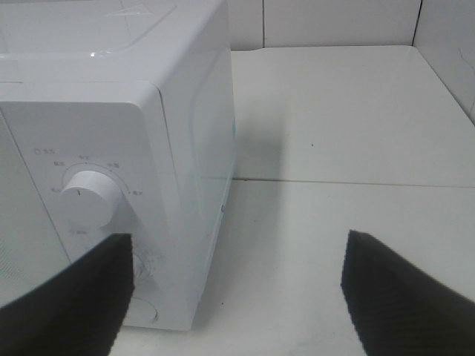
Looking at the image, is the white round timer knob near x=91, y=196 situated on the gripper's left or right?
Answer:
left
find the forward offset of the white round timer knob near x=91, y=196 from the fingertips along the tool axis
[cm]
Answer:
12.0
